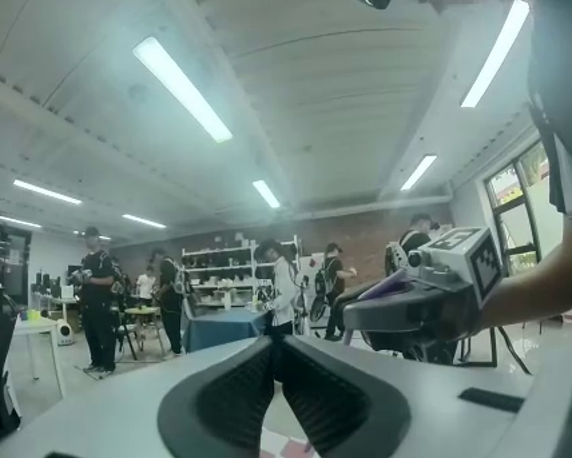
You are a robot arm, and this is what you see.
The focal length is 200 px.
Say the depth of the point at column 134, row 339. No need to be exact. approximately 8 feet
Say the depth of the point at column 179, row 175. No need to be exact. approximately 10 feet
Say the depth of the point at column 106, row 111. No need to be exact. approximately 5 feet
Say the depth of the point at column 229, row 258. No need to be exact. approximately 15 feet
